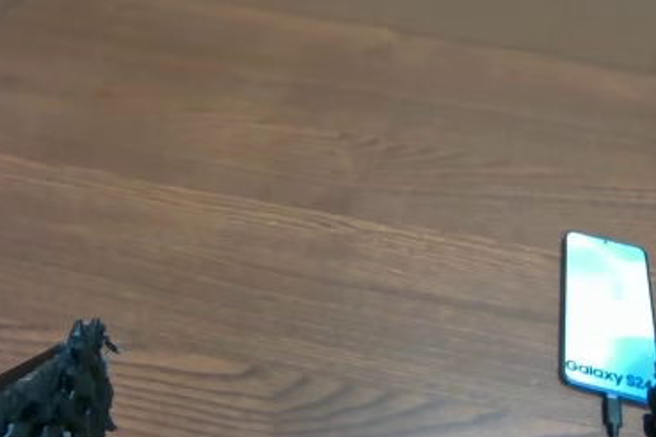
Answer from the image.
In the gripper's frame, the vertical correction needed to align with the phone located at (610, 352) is 25.7 cm down.
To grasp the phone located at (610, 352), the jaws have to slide right.
